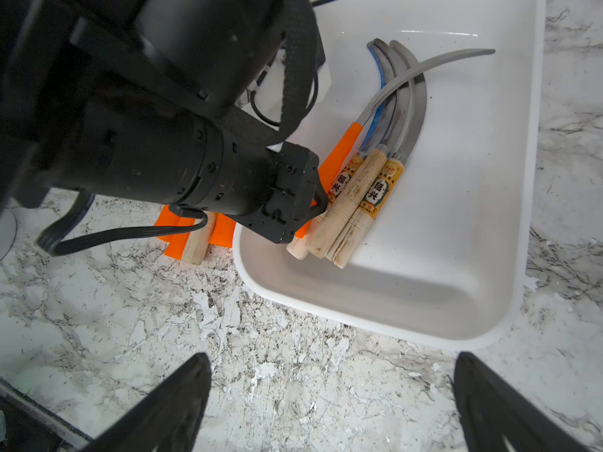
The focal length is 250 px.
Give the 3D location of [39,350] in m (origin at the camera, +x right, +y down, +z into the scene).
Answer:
(-0.355, 0.159, 0.383)

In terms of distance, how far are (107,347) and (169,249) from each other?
147 mm

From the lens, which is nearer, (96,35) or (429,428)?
(96,35)

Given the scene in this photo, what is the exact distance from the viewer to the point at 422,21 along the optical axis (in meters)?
0.303

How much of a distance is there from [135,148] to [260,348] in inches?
10.02

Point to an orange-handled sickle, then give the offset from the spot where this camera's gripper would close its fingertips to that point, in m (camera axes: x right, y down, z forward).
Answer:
(343, 146), offset (0.041, -0.137, 0.199)

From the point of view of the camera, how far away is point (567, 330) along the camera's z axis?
0.216m

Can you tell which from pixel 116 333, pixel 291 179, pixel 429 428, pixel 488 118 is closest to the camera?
pixel 291 179

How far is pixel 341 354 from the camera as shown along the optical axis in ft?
0.886

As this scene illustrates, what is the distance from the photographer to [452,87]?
0.288 metres

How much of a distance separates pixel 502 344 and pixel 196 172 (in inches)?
11.67

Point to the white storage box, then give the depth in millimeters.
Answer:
(526, 196), 182 millimeters

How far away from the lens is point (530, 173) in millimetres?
185

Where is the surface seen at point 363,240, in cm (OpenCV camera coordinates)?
(7.2, 1.6, 28.4)

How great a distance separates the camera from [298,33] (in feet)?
0.281

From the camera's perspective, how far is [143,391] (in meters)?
0.327

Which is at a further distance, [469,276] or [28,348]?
[28,348]

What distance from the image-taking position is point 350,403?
25.8cm

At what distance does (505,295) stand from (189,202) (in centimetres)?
23.2
